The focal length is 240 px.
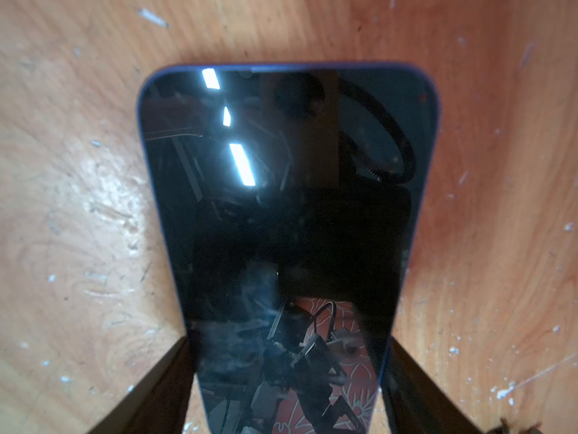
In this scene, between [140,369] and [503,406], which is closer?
[140,369]

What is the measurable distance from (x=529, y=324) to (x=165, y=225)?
0.646ft

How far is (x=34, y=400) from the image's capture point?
0.089 metres

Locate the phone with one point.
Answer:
[288,207]

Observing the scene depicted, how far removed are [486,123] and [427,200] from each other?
3.0 cm

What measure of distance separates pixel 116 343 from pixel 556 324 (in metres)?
0.232

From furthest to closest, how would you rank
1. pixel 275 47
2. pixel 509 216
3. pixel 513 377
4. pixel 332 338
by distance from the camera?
pixel 513 377 → pixel 509 216 → pixel 332 338 → pixel 275 47

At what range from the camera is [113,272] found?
0.076 m

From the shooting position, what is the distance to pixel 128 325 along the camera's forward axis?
0.085 meters

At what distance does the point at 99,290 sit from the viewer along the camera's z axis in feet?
0.254

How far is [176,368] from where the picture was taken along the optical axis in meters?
0.079

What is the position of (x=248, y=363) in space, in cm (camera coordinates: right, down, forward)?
(-1.5, 4.9, 8.7)

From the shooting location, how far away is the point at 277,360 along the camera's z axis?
0.087 metres

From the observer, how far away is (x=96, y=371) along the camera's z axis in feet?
0.296

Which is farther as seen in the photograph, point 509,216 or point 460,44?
point 509,216

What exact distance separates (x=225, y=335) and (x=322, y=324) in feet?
0.106

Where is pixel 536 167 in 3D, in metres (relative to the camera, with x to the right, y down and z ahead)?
(0.097, -0.018, 0.098)

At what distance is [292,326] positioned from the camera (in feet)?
0.264
